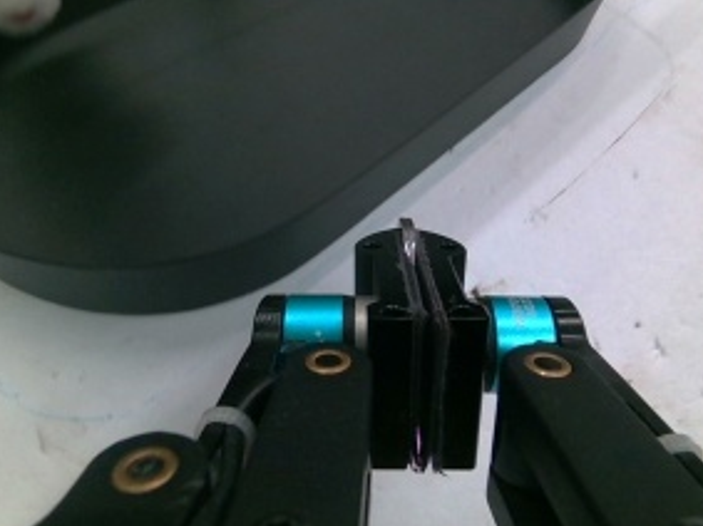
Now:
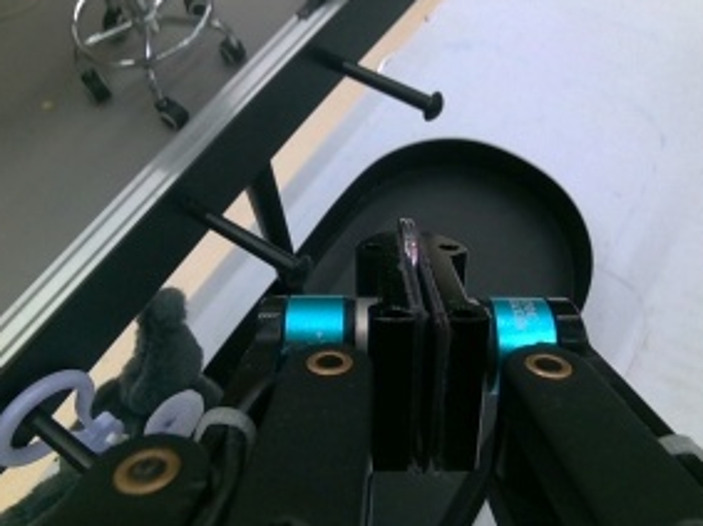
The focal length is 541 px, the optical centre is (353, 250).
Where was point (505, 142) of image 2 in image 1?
out of view
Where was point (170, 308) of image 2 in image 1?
moved
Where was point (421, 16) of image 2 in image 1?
out of view
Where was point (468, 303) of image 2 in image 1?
on the gripper
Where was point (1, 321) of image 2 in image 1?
out of view
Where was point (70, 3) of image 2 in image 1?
out of view
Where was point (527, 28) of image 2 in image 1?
out of view
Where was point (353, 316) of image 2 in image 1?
on the gripper
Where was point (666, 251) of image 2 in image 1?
out of view
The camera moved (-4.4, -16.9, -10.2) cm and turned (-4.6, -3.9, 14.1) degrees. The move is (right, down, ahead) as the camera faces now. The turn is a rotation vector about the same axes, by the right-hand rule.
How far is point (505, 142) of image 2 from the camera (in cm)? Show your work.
In image 1: out of view, so can't triangulate
Depth ≈ 37.8 cm
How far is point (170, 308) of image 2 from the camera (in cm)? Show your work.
In image 1: it moved, so can't triangulate
Depth ≈ 17.2 cm
